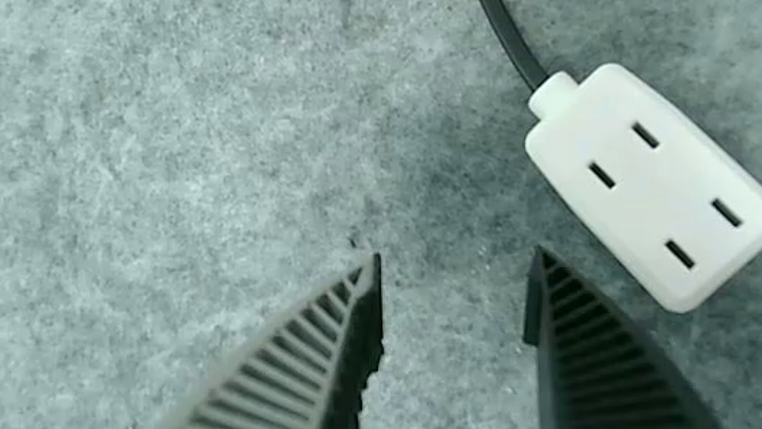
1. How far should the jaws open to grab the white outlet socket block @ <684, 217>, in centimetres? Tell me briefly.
2.9 centimetres, roughly.
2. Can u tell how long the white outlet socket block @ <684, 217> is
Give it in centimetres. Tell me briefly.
Looks like 5.4 centimetres.
